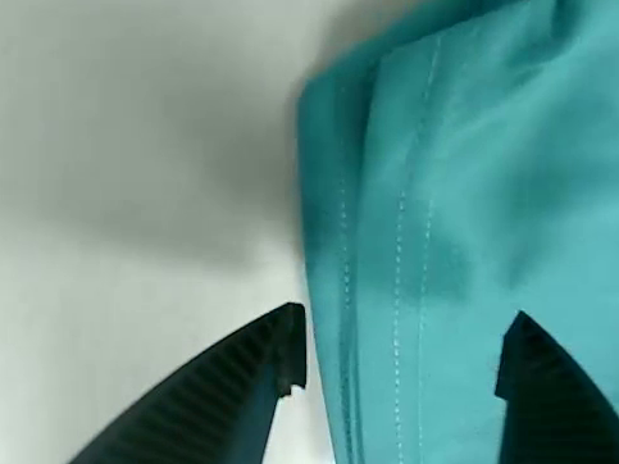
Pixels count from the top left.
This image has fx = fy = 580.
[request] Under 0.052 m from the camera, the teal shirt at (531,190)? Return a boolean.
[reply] False
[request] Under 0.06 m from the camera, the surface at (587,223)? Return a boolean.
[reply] False
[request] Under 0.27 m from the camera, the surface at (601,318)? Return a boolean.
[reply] True
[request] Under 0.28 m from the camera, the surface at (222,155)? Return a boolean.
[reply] True
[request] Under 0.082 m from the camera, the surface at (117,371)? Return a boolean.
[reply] False
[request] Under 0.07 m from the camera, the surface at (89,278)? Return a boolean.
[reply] False
